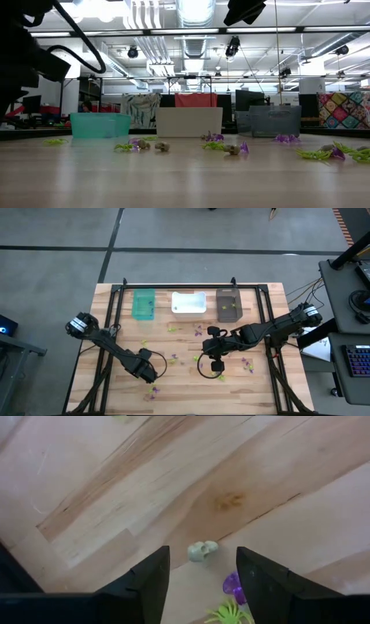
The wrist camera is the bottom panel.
### How far would I have to move to get from the green spider at <229, 614> to the purple trinket at <233, 585> in a straight line, in inches? Leave out the unit.
1

